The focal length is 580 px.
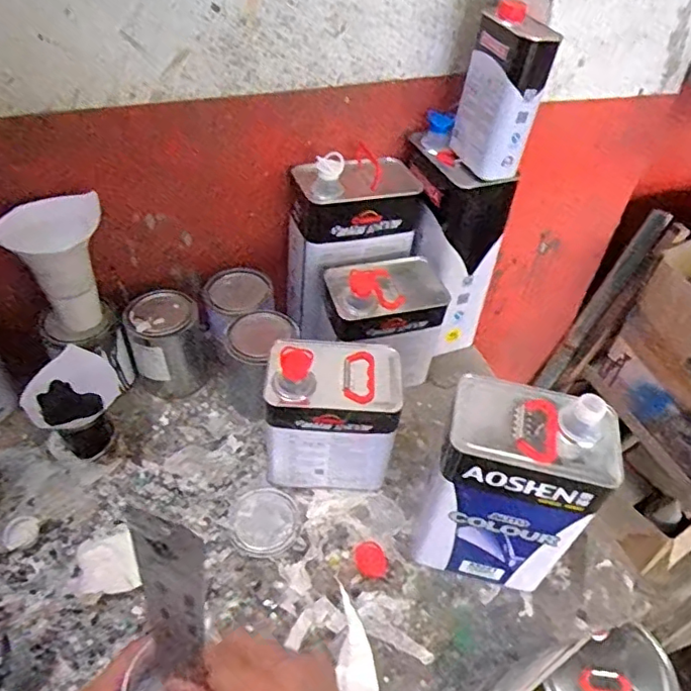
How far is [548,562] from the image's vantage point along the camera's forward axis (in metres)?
0.692

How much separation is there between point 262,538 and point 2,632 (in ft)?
0.977

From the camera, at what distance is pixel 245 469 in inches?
32.56

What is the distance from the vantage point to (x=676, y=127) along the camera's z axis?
0.914m

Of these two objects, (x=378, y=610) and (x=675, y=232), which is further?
(x=675, y=232)

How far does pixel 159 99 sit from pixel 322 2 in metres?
0.231

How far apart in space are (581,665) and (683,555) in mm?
366

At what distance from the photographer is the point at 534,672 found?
37.00 inches

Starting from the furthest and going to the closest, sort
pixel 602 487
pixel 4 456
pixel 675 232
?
pixel 675 232
pixel 4 456
pixel 602 487

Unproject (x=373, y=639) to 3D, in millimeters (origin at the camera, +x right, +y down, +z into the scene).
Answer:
(32, 343, 681)

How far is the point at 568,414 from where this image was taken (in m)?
0.607

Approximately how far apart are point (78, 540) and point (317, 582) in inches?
11.74

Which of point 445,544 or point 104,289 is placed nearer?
point 445,544

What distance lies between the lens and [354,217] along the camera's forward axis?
0.839m

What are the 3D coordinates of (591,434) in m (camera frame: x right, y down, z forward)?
(0.249, 0.090, 0.591)

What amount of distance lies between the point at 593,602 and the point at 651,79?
712mm

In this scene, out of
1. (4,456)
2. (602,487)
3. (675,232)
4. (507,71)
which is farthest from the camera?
(675,232)

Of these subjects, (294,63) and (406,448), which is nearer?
(294,63)

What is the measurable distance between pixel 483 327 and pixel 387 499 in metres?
0.459

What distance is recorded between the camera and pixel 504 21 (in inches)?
28.04

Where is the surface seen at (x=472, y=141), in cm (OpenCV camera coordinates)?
(17.2, -27.6, 79.4)

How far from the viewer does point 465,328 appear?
39.54 inches

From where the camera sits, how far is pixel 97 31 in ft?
2.100
